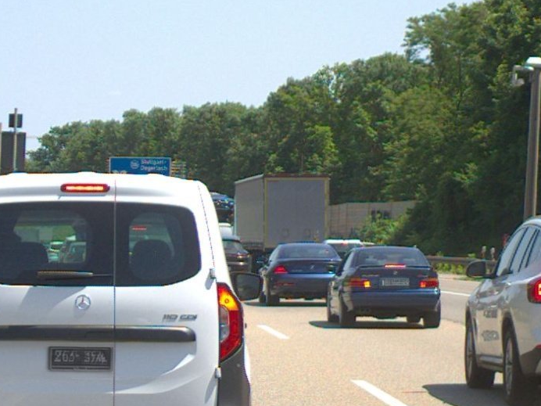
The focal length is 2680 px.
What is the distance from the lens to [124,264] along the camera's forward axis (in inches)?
534

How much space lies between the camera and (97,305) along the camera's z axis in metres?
13.5

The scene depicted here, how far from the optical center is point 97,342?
44.3 ft

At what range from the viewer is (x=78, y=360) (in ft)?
44.5

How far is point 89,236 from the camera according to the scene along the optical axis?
1366cm

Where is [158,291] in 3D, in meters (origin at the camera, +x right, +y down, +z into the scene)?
(-0.57, 0.45, 13.56)

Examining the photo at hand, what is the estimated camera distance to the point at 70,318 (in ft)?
44.5

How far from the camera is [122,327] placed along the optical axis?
13.6 meters

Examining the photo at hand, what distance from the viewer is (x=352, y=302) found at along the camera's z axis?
4740 centimetres

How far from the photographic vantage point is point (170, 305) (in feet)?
44.7
